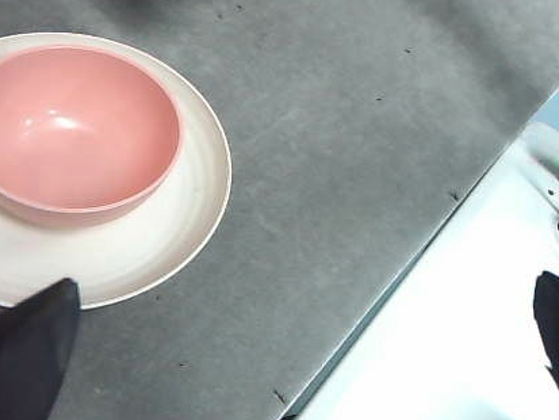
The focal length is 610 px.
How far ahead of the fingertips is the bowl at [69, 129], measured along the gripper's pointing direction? Around 28.4 centimeters forward.
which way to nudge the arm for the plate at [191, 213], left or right Confirmed: left.
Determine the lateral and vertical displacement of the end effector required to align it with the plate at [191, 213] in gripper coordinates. Move 7.8 centimeters left and 11.2 centimeters down.
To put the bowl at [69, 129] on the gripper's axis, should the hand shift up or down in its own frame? Shift down.
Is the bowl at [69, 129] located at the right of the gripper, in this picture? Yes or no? No
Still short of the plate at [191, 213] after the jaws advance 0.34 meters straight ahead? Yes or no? No
